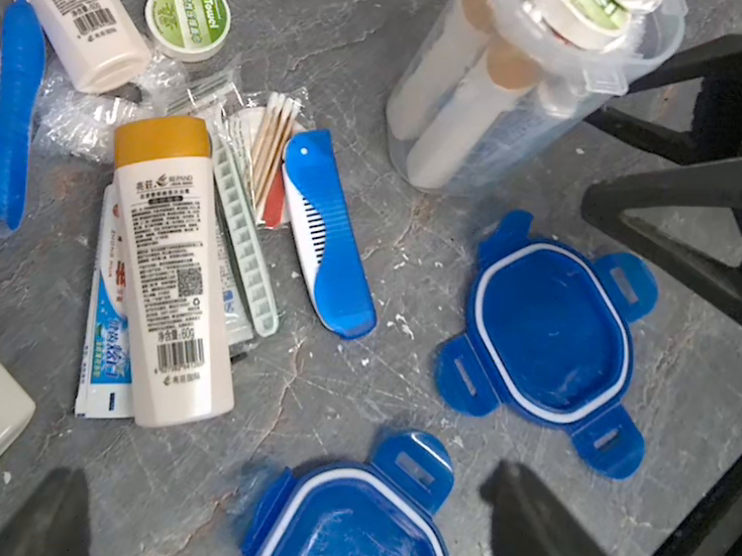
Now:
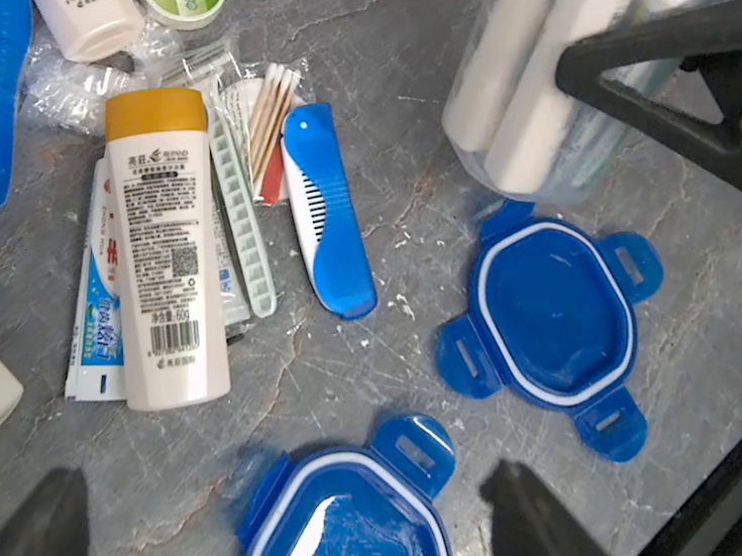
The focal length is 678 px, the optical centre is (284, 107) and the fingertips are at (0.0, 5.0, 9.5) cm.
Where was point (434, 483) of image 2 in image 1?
[434, 499]
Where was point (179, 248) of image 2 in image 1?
[184, 269]
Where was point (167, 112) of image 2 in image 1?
[172, 139]
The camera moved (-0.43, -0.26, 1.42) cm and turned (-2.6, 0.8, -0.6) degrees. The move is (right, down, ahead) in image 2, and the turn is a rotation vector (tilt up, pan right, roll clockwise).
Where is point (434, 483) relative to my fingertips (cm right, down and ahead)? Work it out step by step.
Same point in image 1: (434, 499)
Lens distortion: small
Without the rotation = (434, 499) rotated by (2.6, -0.8, 0.6) degrees = (417, 459)
Shift in y = 459 - 483 = -24 px
Pixels from centre = 459 - 107 = 352 px
Depth = (focal length * move down - pixels from centre * move ahead) / shift = (678 * (-0.26) - 352 * 1.42) / (-24) = (-176.28 - 499.84) / (-24) = -676.12 / (-24) = 28.2 cm
Right of the camera: about 6.3 cm
Down from the camera: about 14.7 cm
From the fingertips = (right, down, depth) - fingertips = (6.3, 14.7, 28.2) - (0.0, 5.0, 9.5) = (6.3, 9.7, 18.7) cm
Between the fingers? no
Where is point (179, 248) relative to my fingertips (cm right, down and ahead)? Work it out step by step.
Same point in image 1: (184, 269)
Lens distortion: small, but non-square pixels can throw off triangulation
Depth: about 26.9 cm
Right of the camera: about -4.2 cm
Down from the camera: about 5.3 cm
From the fingertips = (right, down, depth) - fingertips = (-4.2, 5.3, 26.9) - (0.0, 5.0, 9.5) = (-4.2, 0.3, 17.4) cm
Between the fingers? no
